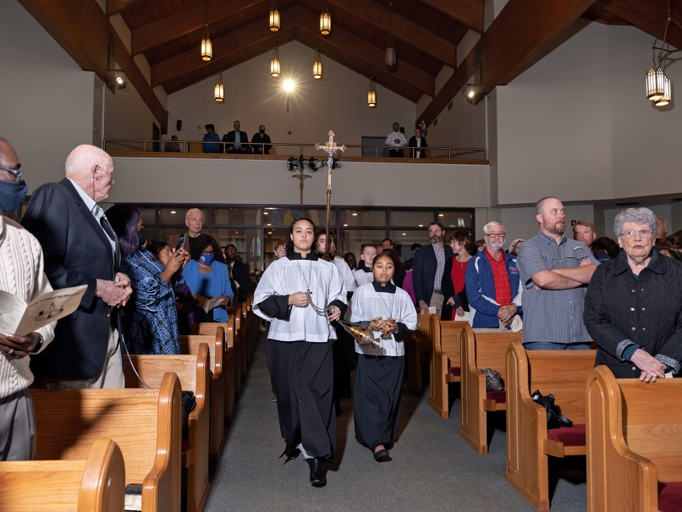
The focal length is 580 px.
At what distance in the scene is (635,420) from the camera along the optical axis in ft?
8.45

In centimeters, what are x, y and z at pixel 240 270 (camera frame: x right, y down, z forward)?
(-143, 21, 830)

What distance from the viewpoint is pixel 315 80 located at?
56.6 feet

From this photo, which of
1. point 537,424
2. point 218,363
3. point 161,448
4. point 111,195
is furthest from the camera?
point 111,195

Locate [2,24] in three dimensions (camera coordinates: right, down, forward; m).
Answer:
(-5.78, -3.95, 9.91)

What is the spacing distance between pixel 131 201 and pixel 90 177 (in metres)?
10.5

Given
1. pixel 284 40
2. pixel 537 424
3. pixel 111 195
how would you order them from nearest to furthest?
pixel 537 424 < pixel 111 195 < pixel 284 40

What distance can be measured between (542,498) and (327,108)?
50.3ft

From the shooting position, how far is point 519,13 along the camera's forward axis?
34.5ft

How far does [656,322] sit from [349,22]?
1350cm

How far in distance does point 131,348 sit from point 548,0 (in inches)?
352

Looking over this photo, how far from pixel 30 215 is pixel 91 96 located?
9834 mm

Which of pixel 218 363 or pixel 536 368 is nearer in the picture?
pixel 536 368

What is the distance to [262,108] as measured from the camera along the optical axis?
17.2 meters

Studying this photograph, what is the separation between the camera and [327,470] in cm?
378

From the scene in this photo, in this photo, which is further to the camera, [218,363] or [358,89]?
[358,89]

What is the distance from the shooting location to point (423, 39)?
1386cm

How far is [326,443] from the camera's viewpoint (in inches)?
140

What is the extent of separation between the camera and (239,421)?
5000 millimetres

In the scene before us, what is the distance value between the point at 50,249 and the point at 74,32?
9.00 m

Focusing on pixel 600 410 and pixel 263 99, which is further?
pixel 263 99

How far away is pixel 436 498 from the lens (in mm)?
3314

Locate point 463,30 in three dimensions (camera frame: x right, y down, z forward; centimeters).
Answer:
(282, -519, 1339)
